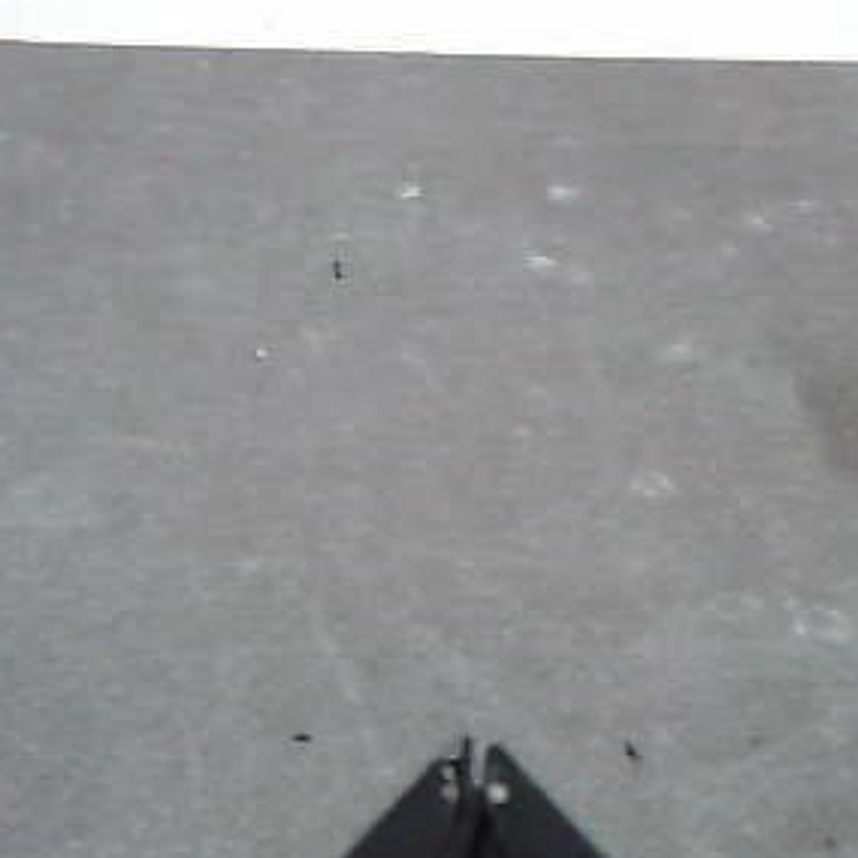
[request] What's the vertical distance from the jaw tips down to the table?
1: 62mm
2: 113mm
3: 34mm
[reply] 2
